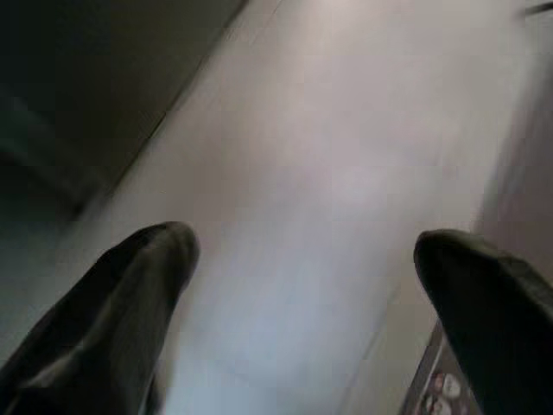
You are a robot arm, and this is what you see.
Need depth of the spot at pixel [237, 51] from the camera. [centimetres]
Maybe 82.4 cm.

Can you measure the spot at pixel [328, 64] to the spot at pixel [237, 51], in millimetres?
Just about 224 mm.

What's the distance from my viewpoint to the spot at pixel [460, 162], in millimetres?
Looks like 850 mm.

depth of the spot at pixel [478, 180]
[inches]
Around 33.4 in.

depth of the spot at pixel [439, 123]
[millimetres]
Its depth is about 865 mm.

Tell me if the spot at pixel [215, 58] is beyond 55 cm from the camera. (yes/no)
Yes.

